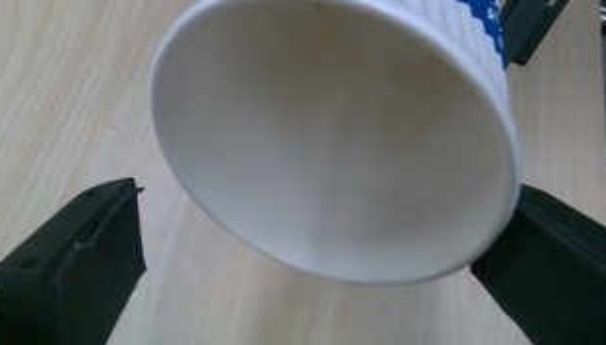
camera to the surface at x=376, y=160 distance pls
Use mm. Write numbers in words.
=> One hundred three millimetres.
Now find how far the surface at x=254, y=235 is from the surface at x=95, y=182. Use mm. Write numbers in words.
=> One hundred forty-two millimetres.
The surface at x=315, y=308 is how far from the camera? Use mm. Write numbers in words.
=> Two hundred eleven millimetres.
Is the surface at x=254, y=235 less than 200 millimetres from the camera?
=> Yes.
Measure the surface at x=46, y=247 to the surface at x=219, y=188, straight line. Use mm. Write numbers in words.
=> Fifty-three millimetres.
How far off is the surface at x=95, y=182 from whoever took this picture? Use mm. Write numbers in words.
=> Two hundred nineteen millimetres.
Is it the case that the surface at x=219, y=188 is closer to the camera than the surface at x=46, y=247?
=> No.
